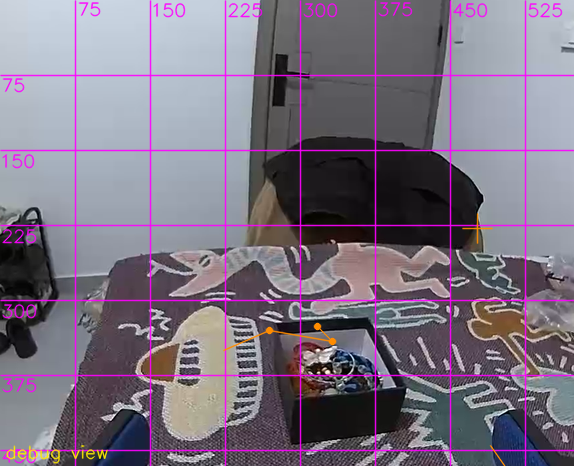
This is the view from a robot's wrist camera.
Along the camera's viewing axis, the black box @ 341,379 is 37 cm out.
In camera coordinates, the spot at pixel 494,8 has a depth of 136 cm.
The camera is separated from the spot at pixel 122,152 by 173 cm.
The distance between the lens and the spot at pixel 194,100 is 171 cm.
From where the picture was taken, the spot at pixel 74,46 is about 150 cm away.
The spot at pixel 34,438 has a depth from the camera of 107 cm.
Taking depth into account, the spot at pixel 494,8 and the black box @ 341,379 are 167 cm apart.
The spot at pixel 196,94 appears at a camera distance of 170 cm.
